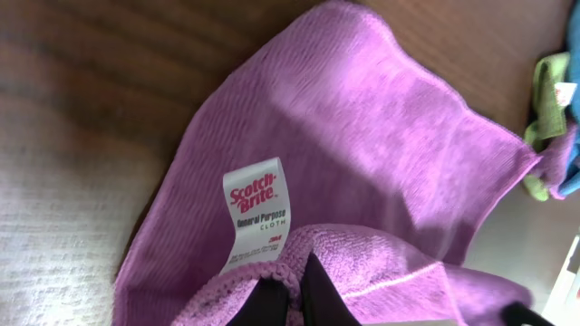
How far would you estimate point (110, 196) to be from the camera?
10.8cm

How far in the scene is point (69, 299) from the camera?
109 millimetres

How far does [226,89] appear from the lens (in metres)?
0.119

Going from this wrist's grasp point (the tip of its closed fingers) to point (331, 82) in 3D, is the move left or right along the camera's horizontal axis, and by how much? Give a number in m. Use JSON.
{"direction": "right", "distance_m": 0.020}

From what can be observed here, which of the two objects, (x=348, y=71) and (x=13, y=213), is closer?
(x=13, y=213)

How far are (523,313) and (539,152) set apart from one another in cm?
19.5

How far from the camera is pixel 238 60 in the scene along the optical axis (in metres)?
0.121

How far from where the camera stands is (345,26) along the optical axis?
0.139 m

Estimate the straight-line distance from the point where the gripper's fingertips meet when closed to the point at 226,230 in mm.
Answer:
44

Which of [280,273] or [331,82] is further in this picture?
[331,82]

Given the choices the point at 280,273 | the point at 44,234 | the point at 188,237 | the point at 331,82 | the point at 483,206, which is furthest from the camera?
the point at 483,206

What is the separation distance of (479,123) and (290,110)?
0.581ft

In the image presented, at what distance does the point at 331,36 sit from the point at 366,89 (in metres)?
0.038

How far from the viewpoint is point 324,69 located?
0.140 metres

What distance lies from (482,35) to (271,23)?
18.4 centimetres

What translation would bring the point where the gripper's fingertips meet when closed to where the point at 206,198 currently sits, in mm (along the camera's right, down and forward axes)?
(-35, -19, 27)

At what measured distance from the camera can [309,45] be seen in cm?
13.3

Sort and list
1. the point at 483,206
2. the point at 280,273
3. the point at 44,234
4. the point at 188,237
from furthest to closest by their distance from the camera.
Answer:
the point at 483,206 > the point at 188,237 > the point at 44,234 > the point at 280,273

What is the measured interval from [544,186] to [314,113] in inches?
14.35

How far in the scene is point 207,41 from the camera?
112mm

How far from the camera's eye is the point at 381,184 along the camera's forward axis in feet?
0.631

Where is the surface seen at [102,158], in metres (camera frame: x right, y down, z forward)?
(-0.067, -0.002, 0.103)

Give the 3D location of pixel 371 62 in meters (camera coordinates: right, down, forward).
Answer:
(0.042, -0.053, 0.156)

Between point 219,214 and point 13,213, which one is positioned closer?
point 13,213

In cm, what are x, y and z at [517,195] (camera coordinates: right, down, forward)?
(28.5, 4.0, 36.9)

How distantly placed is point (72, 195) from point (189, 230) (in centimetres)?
4.3

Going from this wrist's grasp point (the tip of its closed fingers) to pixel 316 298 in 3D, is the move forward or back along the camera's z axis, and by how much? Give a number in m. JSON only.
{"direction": "back", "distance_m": 0.031}
